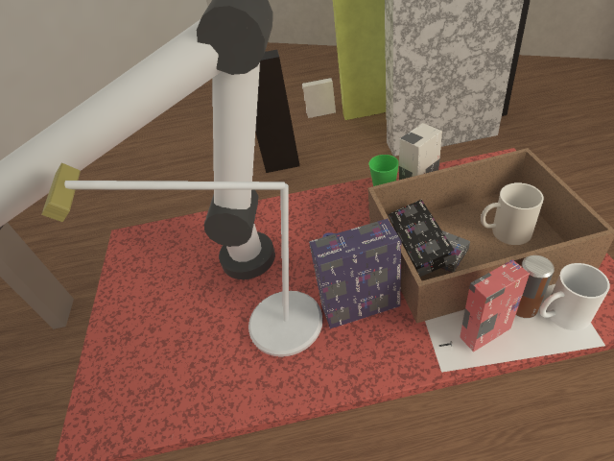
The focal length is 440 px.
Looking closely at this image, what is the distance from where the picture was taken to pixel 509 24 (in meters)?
2.328

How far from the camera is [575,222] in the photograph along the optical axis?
2.967ft

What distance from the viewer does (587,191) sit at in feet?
7.726

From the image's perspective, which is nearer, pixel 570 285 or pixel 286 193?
pixel 286 193

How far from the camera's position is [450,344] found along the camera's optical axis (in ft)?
2.691

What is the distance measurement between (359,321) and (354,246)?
7.91 inches

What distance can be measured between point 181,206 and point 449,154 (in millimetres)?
1724

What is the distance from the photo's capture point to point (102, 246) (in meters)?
2.604

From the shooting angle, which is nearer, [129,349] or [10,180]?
[10,180]

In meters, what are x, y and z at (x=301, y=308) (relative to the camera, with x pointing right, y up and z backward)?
(-0.010, -0.163, -0.914)

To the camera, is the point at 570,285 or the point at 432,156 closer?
the point at 570,285

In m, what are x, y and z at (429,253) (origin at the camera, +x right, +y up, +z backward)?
(0.256, -0.047, -0.903)

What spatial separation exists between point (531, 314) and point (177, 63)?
76.4 centimetres

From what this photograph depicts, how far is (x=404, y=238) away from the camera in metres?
0.953

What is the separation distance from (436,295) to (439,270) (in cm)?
14.5

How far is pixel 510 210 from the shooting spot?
2.993ft

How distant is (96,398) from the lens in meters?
0.860
